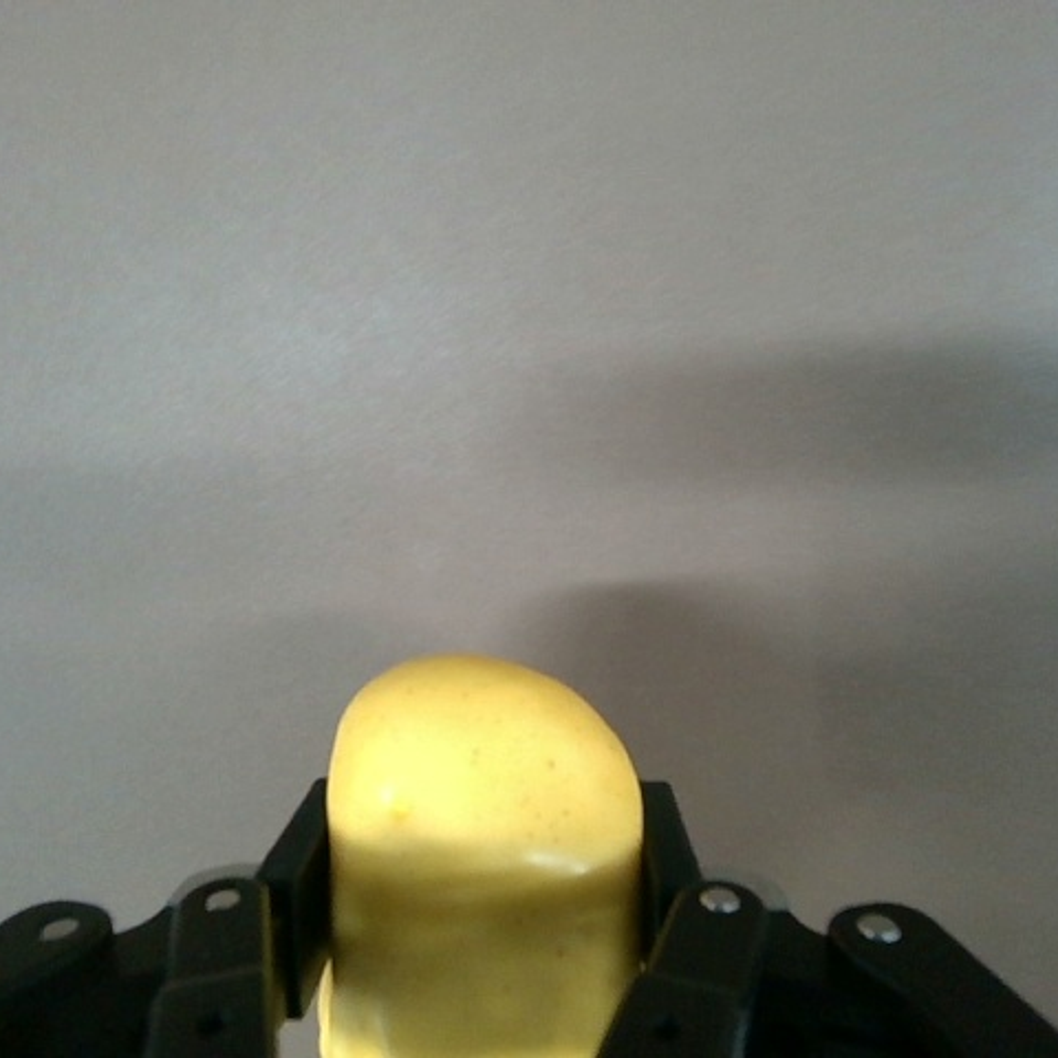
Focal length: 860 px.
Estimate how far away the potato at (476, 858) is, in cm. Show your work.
Physical size ≈ 4.9 cm
Endpoints: (329, 854), (642, 863)
Size in pixels = √((642 − 329)² + (863 − 854)²) = 313 px
Distance from the camera = focal length × physical size / size in pixels = 860 × 4.9 / 313 = 13.5 cm
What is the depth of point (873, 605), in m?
0.212
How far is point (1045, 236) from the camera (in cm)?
19.3
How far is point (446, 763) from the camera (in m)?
0.133
